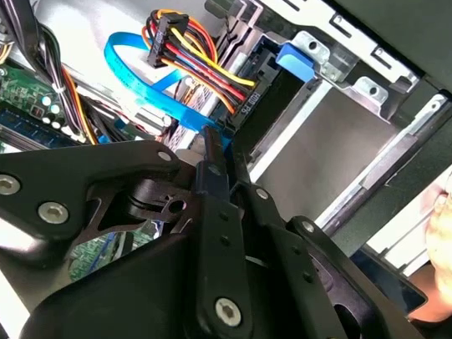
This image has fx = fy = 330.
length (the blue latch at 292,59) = 18 mm
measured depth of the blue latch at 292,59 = 136 mm
